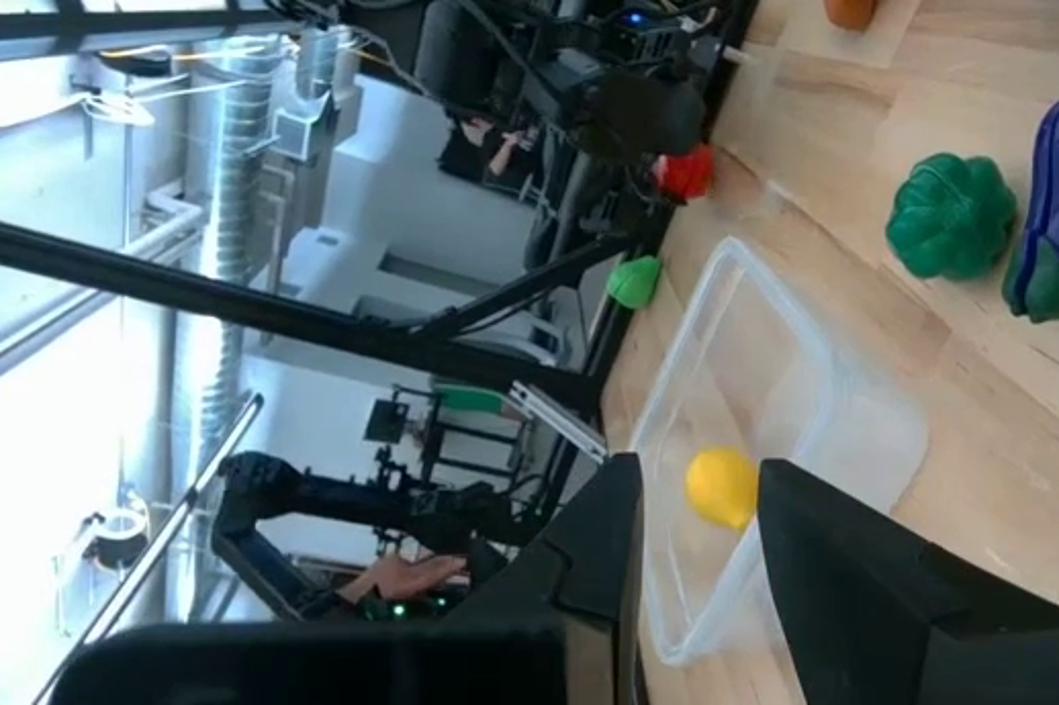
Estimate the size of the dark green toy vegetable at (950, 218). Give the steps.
True size ≈ 4.6 cm
Edge pixels: (944, 275), (957, 155)
Size in the image = sqrt((957 - 944)^2 + (275 - 155)^2) = 121 px
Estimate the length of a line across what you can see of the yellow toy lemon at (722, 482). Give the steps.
True size ≈ 4.3 cm
Edge pixels: (722, 448), (722, 524)
Size in the image = 524 - 448 = 76 px
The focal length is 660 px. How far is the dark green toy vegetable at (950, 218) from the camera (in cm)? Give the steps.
Depth = focal length * true size / size in the image = 660 * 4.6 / 121 = 25.1 cm
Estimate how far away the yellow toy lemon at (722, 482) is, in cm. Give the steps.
Depth = focal length * true size / size in the image = 660 * 4.3 / 76 = 37.3 cm
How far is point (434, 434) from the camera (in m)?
4.81
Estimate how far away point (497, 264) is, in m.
5.09
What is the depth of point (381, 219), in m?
4.85
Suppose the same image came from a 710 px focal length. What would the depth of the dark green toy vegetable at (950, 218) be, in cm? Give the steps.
Depth = focal length * true size / size in the image = 710 * 4.6 / 121 = 27.0 cm
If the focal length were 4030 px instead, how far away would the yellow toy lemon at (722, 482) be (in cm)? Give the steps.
Depth = focal length * true size / size in the image = 4030 * 4.3 / 76 = 228.0 cm
